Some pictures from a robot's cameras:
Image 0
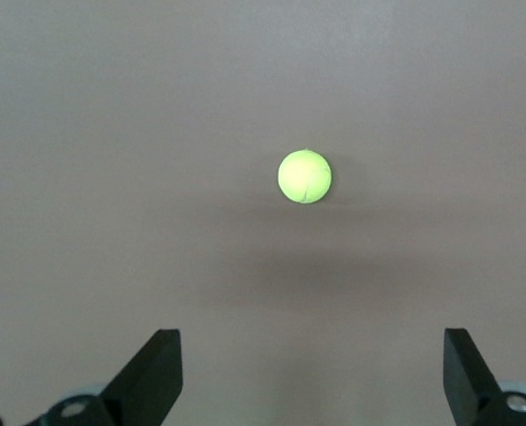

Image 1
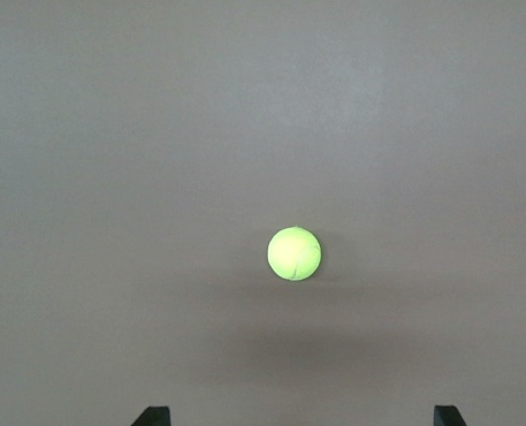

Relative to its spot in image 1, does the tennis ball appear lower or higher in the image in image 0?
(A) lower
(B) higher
B
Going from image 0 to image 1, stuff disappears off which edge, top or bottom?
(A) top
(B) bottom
B
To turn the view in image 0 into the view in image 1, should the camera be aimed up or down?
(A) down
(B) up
B
